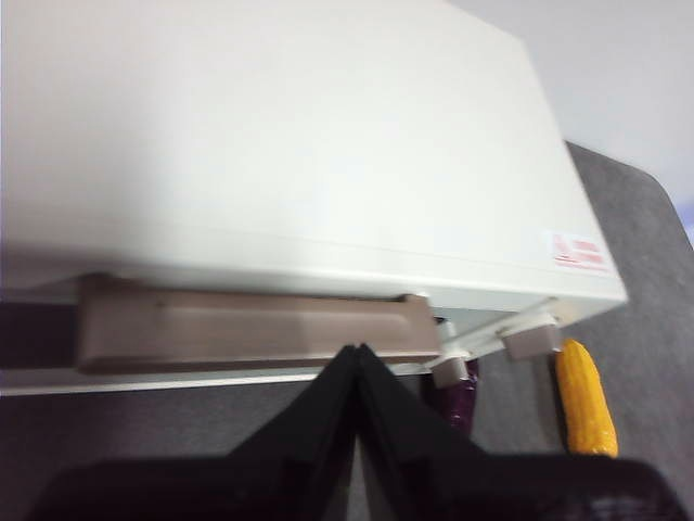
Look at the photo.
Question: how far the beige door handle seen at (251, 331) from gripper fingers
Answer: 5.7 cm

